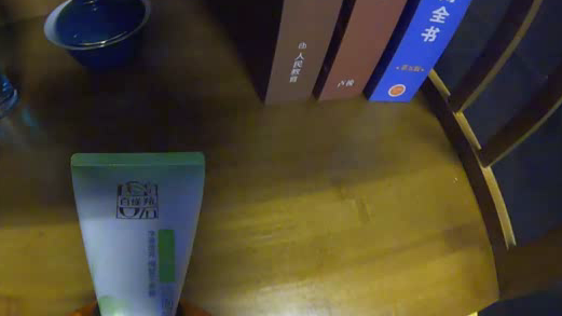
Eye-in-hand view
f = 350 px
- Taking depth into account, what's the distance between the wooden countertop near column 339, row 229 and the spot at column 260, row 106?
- Roughly 10.7 centimeters.
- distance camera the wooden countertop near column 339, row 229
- Roughly 20.9 centimeters.
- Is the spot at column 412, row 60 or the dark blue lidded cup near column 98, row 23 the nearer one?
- The dark blue lidded cup near column 98, row 23.
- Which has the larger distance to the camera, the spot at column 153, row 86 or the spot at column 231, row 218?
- The spot at column 153, row 86.
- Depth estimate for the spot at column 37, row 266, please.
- Roughly 15.7 centimeters.
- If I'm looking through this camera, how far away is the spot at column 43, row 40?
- Roughly 24.0 centimeters.
